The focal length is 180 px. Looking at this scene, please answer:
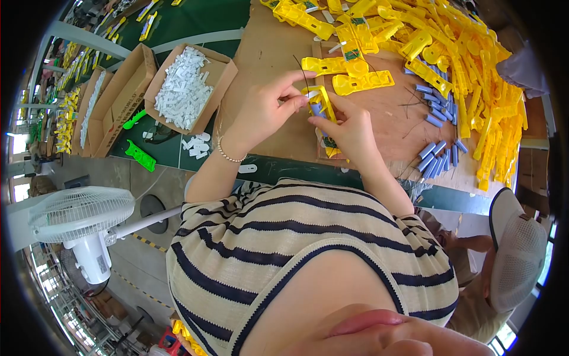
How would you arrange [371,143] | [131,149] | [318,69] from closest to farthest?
[371,143]
[318,69]
[131,149]

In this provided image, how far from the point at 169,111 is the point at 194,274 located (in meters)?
0.423

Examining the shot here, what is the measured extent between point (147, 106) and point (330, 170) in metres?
0.546

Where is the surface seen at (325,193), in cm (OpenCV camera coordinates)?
(6.5, 2.4, 28.2)

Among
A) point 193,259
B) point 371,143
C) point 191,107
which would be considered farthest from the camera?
point 191,107

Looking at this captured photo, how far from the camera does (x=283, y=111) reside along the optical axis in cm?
25.0

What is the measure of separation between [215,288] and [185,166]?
1.301 ft

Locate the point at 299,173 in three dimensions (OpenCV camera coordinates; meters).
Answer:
(0.037, -0.012, 0.440)

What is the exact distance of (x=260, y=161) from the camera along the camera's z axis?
0.442m

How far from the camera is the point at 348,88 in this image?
0.364 m

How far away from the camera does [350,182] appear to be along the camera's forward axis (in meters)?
0.435

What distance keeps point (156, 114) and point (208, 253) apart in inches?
17.20

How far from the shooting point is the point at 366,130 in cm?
25.1

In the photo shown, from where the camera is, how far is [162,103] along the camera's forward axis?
39.3cm

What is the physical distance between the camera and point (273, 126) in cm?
25.2

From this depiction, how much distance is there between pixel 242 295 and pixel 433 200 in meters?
0.562

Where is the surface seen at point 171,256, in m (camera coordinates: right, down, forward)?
(-0.153, 0.106, 0.196)

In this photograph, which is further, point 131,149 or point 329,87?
point 131,149

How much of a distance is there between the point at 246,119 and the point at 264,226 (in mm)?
149

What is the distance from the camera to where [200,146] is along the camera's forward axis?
44.8cm

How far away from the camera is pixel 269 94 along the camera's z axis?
0.729 feet

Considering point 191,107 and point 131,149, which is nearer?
point 191,107
